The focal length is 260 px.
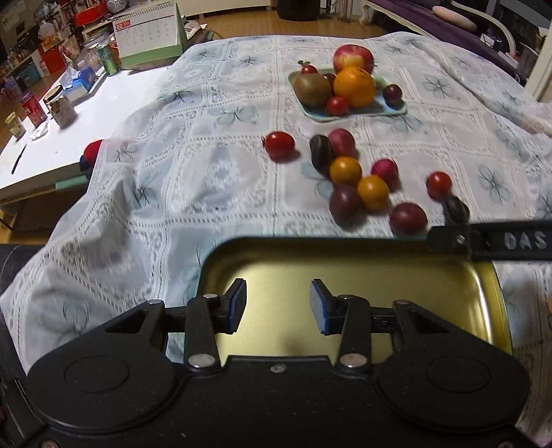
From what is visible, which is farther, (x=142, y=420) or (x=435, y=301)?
(x=435, y=301)

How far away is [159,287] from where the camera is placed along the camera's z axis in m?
0.27

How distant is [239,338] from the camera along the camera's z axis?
0.22 meters

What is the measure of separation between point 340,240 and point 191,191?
18.1cm

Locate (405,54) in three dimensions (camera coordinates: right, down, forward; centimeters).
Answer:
(35.3, -47.2, 53.4)

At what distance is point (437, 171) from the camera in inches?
11.02

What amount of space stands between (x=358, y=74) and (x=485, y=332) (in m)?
0.40

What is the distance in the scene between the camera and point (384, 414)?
0.132 ft

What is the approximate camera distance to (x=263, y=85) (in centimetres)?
41.6

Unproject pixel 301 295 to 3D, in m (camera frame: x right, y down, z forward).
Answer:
(0.022, 0.069, 0.242)

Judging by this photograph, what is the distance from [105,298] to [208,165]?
0.668 ft

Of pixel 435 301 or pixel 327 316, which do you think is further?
pixel 435 301

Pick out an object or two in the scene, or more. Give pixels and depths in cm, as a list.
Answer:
- kiwi [312,90]: 35.9 cm
- gold metal tray [459,276]: 24.3 cm
- apple [354,57]: 36.1 cm
- white table [69,148]: 55.0 cm
- pale green plate [366,112]: 38.2 cm
- desk calendar [148,34]: 62.8 cm

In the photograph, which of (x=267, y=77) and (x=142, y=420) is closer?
(x=142, y=420)

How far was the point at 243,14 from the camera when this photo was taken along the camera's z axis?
1983 mm

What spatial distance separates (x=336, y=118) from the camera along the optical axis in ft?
1.20

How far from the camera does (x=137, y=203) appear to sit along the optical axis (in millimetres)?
328

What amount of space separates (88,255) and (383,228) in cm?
33.3
